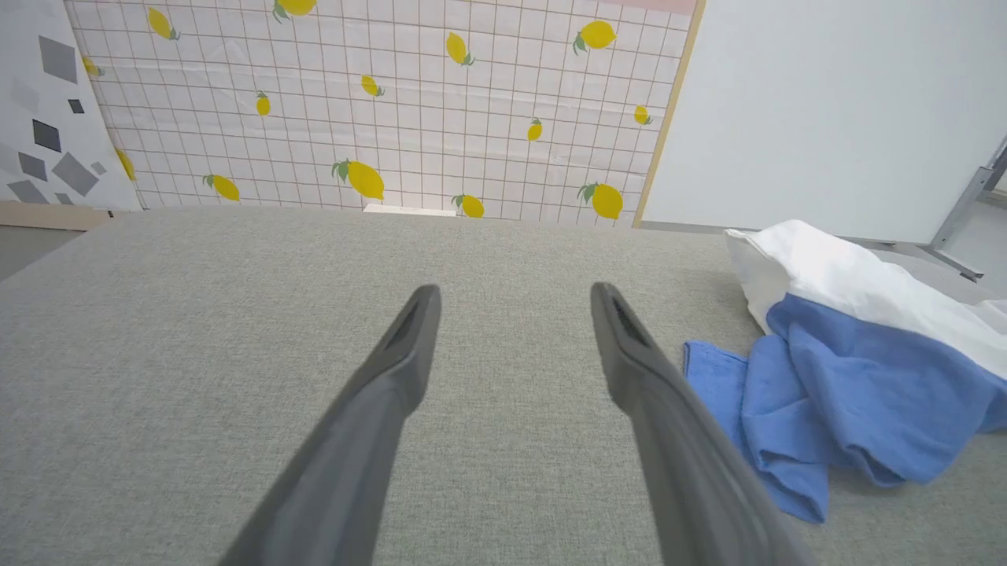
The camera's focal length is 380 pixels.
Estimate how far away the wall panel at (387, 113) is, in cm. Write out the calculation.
Real size: about 126.3 cm
Opposite edges: (101, 113), (671, 113)
Apparent size = 671 - 101 = 570 px
Depth = focal length * real size / apparent size = 380 * 126.3 / 570 = 84.2 cm
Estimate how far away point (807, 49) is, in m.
0.924
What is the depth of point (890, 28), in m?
0.898
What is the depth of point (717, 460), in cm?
5.9
